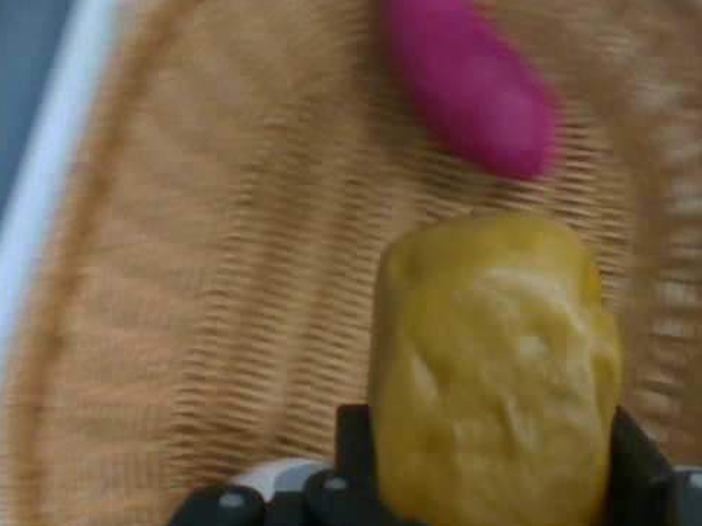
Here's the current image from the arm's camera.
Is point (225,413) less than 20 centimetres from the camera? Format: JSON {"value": false}
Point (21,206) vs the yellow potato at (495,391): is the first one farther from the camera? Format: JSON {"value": true}
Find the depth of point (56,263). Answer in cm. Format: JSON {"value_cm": 36.0}
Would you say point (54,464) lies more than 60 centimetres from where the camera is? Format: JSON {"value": false}
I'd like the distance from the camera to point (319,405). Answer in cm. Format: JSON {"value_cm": 38.2}
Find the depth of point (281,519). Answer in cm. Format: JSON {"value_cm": 13.3}
